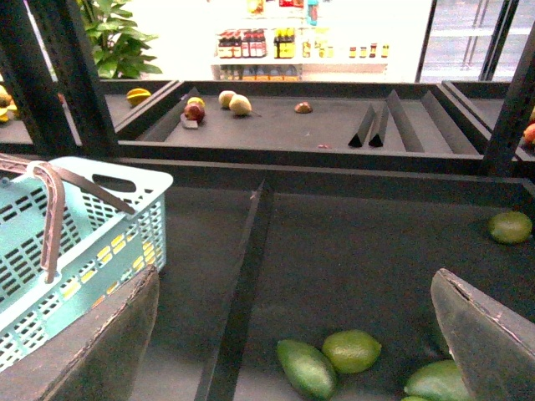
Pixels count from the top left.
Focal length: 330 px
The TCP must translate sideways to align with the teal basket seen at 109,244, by 22.5 centimeters left.
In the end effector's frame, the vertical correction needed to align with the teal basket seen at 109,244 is 20.3 centimeters down.
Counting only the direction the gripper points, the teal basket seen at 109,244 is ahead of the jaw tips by 28.7 centimeters.
